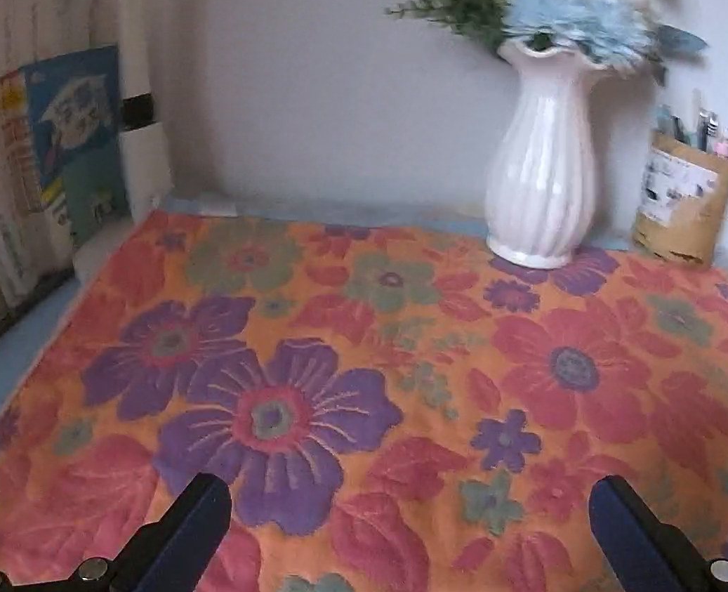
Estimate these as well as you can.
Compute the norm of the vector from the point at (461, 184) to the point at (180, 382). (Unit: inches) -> 12.8
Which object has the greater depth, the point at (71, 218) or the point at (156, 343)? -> point at (71, 218)
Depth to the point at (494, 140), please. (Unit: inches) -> 15.4
